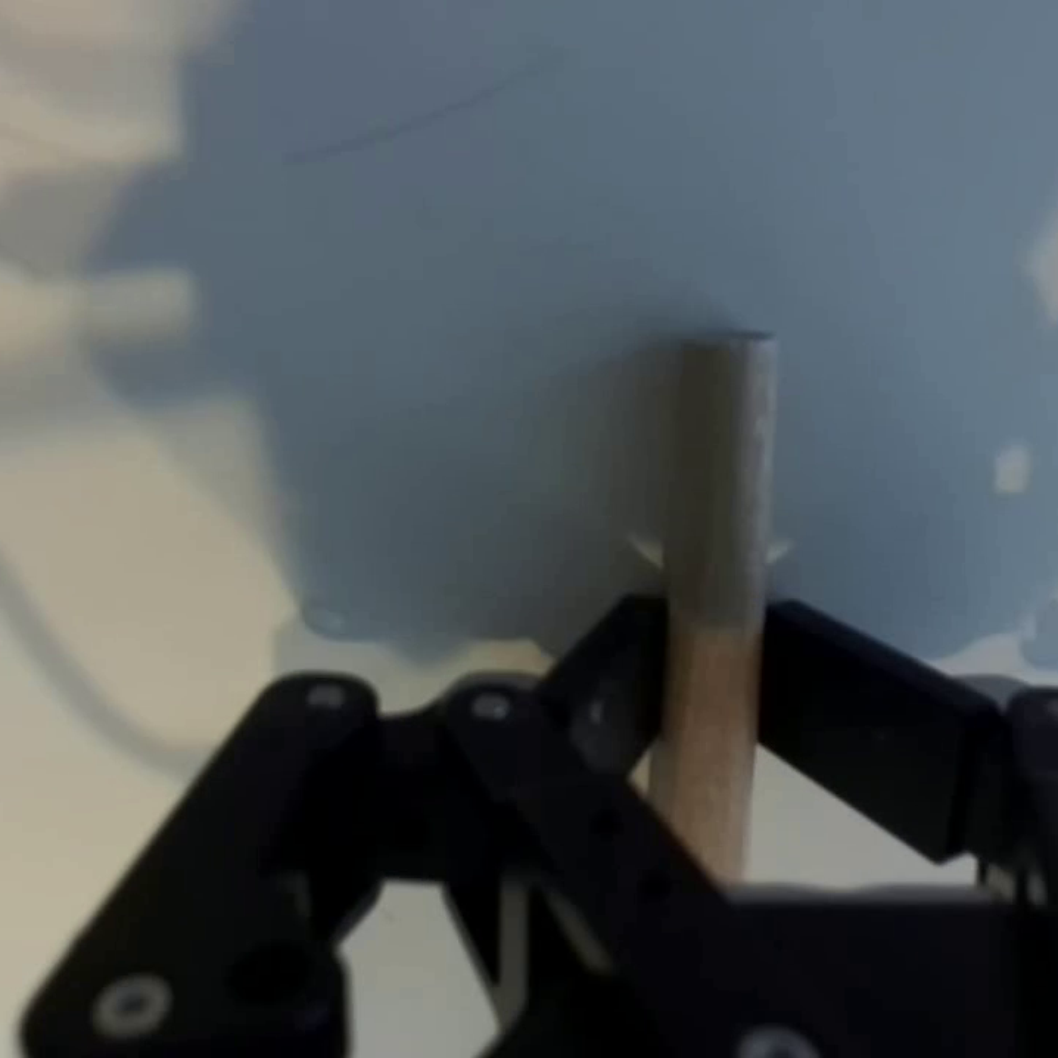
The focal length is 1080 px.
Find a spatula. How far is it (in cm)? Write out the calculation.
Pixel: (718, 528)
Endpoints: (667, 603), (763, 609)
Size in pixels = sqrt((763 - 667)^2 + (609 - 603)^2) = 96 px
True size: about 1.3 cm
Depth = focal length * true size / size in pixels = 1080 * 1.3 / 96 = 14.6 cm
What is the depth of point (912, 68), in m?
0.14
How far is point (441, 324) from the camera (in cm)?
14.8
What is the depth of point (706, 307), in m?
0.14
